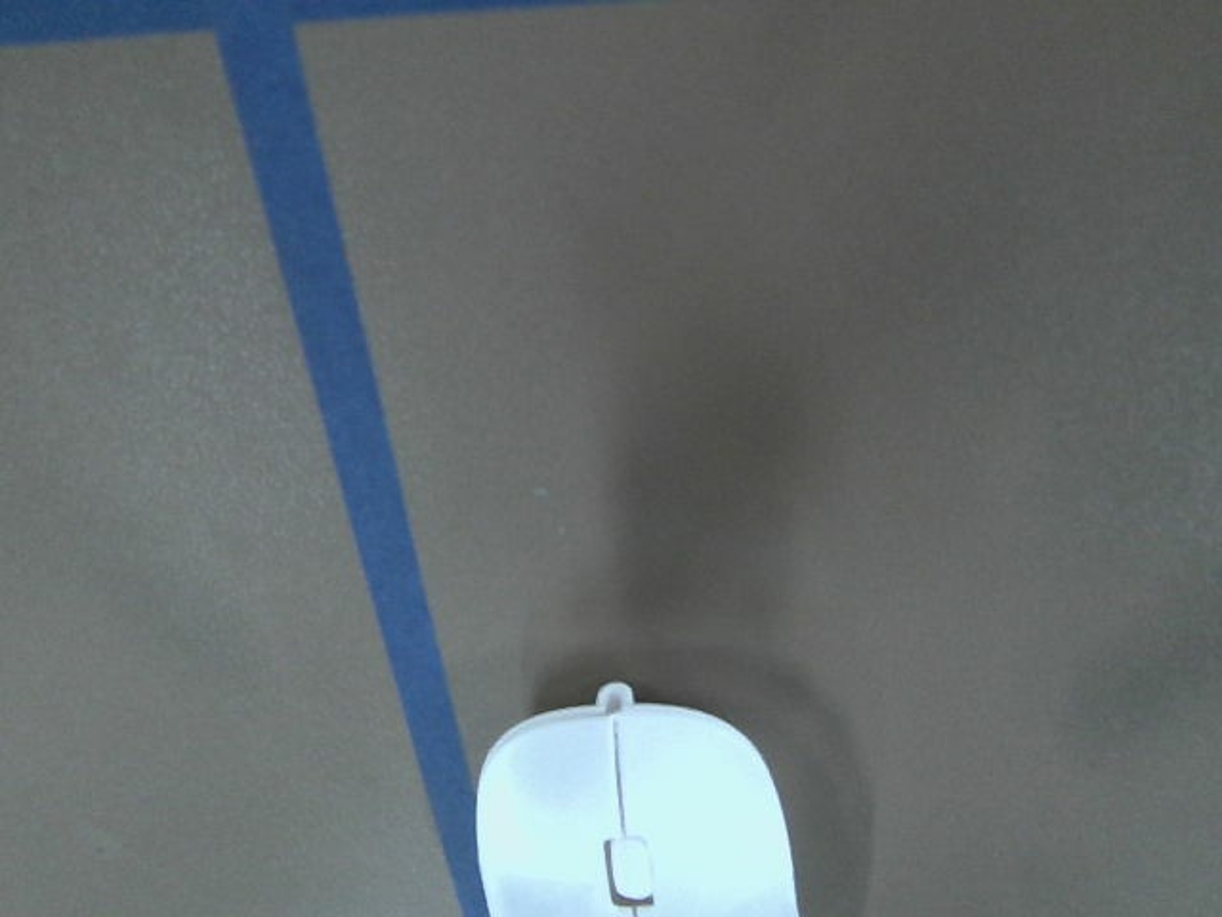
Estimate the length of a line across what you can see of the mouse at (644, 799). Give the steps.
Actual size: about 5.2 cm
Edge pixels: (478, 799), (778, 799)
Apparent size = 778 - 478 = 300 px
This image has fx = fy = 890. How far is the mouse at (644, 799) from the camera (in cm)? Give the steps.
Depth = focal length * actual size / apparent size = 890 * 5.2 / 300 = 15.4 cm
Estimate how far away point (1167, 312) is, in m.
0.119
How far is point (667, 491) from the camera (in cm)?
14.2
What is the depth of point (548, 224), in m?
0.120
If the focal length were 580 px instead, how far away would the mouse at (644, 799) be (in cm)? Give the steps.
Depth = focal length * actual size / apparent size = 580 * 5.2 / 300 = 10.1 cm
